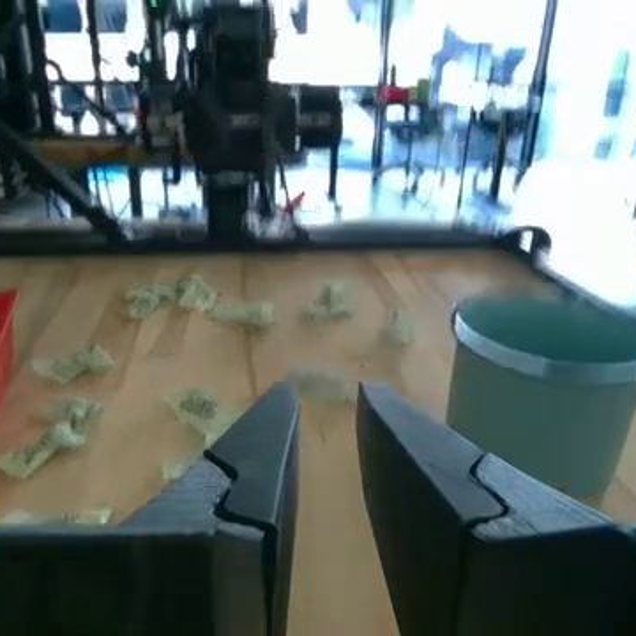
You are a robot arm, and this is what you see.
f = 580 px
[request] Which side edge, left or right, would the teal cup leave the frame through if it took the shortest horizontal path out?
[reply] right
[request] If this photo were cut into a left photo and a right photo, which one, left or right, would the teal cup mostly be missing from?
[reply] left
